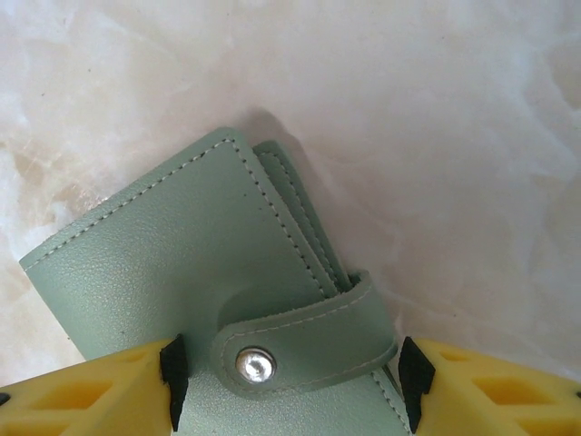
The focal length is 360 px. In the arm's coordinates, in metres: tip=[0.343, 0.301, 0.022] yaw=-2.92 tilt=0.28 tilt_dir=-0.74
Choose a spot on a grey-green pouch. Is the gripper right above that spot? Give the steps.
Grey-green pouch: at (211, 250)
Where the gripper would land: (293, 356)
Gap right in the picture: about -0.020 m
Gap up in the picture: about 0.029 m
Picture right, in the arm's axes = (cos(yaw), sin(yaw)) = (cos(-2.92), sin(-2.92)) = (-0.976, -0.220)
Picture up, in the arm's axes = (-sin(yaw), cos(yaw)) = (0.220, -0.976)
Move = gap right * picture right + gap up * picture up = -0.020 * (-0.976, -0.220) + 0.029 * (0.220, -0.976) = (0.026, -0.024) m
New position = tip + move = (0.343, 0.301) + (0.026, -0.024) = (0.369, 0.277) m
Length of the move = sqrt(0.026^2 + (-0.024)^2) = 0.035 m
Lined up (within 0.02 m)? 0.035 >= 0.02, so no
